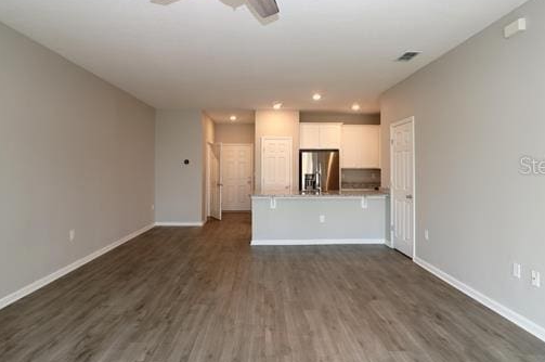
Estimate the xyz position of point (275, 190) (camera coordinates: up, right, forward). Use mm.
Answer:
(-195, 75, 7309)

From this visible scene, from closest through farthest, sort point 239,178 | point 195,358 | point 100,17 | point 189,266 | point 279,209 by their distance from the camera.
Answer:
1. point 195,358
2. point 100,17
3. point 189,266
4. point 279,209
5. point 239,178

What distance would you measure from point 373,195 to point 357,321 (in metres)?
3.07

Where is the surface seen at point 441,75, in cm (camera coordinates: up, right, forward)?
(128, 204, 380)

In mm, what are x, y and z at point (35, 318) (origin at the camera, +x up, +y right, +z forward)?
(-1184, -2061, 2880)

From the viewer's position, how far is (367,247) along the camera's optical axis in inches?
210

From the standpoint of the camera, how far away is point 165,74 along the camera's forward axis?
447cm

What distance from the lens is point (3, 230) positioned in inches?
120

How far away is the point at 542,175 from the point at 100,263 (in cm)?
497

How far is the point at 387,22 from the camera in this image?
9.51 feet

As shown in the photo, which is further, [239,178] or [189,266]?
[239,178]

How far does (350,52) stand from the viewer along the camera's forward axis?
3658mm

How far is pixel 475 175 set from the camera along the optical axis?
3.23 meters

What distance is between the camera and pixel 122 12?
107 inches

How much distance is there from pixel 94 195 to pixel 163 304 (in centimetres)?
232

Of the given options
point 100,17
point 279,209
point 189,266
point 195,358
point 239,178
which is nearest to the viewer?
point 195,358

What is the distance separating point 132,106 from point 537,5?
5.81m

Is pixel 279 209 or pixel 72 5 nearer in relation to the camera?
pixel 72 5

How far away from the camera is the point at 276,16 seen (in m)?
2.78

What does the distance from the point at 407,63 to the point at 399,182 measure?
1.85 meters

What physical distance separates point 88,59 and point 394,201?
4808mm

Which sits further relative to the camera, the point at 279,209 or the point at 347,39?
the point at 279,209

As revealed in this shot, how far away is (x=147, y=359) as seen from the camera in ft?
7.52
